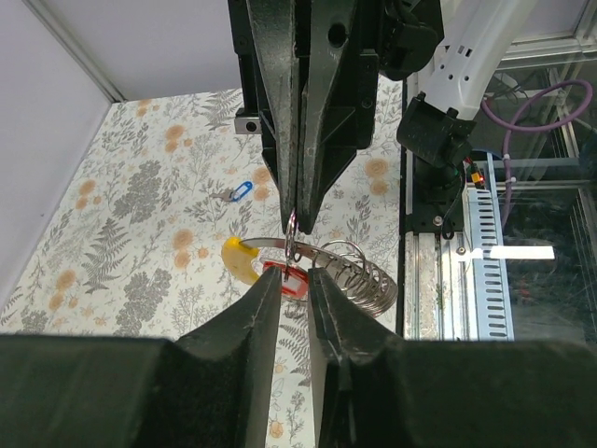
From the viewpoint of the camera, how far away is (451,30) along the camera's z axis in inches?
16.06

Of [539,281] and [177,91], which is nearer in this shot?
[539,281]

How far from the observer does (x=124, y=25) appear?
2.507ft

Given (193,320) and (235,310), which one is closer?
(235,310)

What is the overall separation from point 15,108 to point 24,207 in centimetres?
19.5

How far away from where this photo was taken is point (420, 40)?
26.5 centimetres

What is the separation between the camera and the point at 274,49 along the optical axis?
14.7 centimetres

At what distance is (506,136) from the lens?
1.824ft

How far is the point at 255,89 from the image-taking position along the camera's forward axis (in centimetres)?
20.0

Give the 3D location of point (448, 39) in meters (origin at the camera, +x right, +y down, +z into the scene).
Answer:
(0.170, -0.217, 0.413)

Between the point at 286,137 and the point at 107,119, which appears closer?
the point at 286,137

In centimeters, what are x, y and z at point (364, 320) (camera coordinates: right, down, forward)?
(1.6, 2.3, 8.9)

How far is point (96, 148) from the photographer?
0.83 meters

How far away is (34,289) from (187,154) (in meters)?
0.38

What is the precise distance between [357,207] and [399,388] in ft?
1.82

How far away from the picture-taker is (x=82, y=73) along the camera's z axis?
33.57 inches

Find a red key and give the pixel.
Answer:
[291,280]

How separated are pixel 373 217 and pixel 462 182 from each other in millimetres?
139
